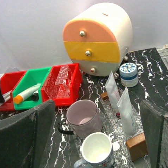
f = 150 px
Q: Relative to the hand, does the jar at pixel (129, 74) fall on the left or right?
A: right
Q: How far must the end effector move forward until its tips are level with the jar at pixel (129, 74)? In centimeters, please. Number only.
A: 28.6
